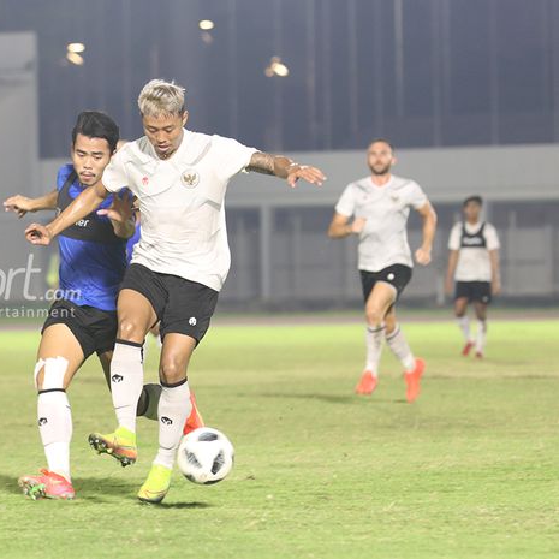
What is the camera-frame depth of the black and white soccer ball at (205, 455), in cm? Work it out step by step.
Opposite edges: (205, 426), (205, 485)
True size across the view: about 29.2 cm
Size in pixels = 485 - 426 = 59 px
Focal length: about 2980 px
Distance = focal length * true size / size in pixels = 2980 * 29.2 / 59 = 1474.8 cm
